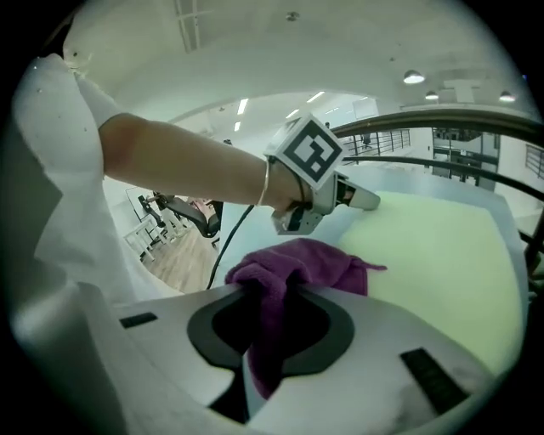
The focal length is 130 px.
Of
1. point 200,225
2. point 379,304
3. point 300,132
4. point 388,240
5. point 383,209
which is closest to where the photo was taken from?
point 379,304

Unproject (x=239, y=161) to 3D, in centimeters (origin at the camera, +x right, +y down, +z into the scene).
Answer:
(-4.0, -6.1, 14.0)

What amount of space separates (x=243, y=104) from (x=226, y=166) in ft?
15.860

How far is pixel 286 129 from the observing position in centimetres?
13.4

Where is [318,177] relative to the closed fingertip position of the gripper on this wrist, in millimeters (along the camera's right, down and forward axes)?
(55, -93, 25)

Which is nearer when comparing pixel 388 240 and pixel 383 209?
pixel 388 240

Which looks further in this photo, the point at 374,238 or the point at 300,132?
the point at 374,238

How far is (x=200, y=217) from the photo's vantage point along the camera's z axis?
1.531 metres

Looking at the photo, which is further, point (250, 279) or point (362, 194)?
point (362, 194)

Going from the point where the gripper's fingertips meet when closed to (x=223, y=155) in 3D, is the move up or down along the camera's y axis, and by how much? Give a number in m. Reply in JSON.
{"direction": "up", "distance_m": 0.119}

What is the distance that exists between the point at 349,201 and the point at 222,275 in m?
0.293

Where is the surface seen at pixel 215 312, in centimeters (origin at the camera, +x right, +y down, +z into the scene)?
(-3.0, 5.0, 5.3)

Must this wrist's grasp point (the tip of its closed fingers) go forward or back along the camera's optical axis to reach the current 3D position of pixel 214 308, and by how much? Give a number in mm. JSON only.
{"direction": "back", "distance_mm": 51}

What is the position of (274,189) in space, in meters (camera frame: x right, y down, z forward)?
(0.002, -0.032, 0.158)

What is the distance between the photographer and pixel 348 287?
4.95 inches

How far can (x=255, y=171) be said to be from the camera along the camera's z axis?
0.147 m

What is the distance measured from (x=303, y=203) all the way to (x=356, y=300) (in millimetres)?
130

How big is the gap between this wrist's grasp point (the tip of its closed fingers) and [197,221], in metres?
1.618

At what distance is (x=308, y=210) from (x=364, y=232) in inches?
4.00

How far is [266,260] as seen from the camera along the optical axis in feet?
0.314

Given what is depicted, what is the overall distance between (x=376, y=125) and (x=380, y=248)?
74.3 cm

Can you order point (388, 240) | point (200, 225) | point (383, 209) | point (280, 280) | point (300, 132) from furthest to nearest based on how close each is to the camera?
1. point (200, 225)
2. point (383, 209)
3. point (388, 240)
4. point (300, 132)
5. point (280, 280)

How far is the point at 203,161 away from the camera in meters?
0.124

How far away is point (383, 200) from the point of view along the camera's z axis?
207 millimetres

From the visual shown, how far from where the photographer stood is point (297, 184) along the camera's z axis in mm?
158

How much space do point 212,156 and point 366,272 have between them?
0.224 m

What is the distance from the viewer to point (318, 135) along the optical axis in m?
0.119
